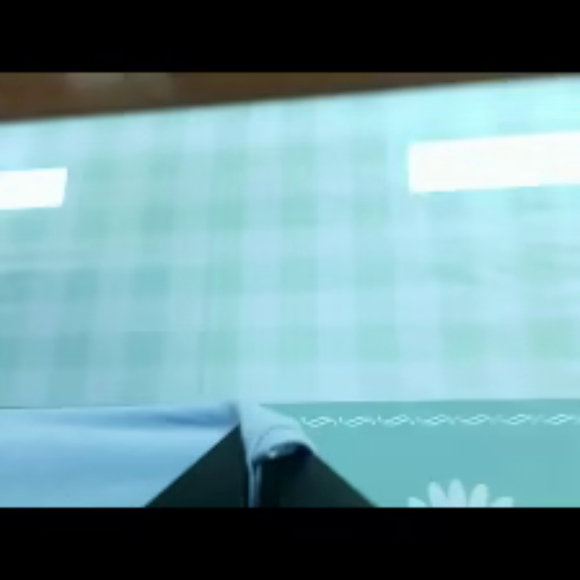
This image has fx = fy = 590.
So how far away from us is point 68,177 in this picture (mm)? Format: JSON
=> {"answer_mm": 722}
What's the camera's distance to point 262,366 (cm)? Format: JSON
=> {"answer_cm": 59.4}
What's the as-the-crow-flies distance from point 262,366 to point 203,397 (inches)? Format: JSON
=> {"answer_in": 2.6}
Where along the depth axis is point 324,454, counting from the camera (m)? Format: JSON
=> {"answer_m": 0.550}
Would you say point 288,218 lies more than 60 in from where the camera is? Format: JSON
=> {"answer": false}
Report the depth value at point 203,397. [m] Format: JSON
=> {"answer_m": 0.591}
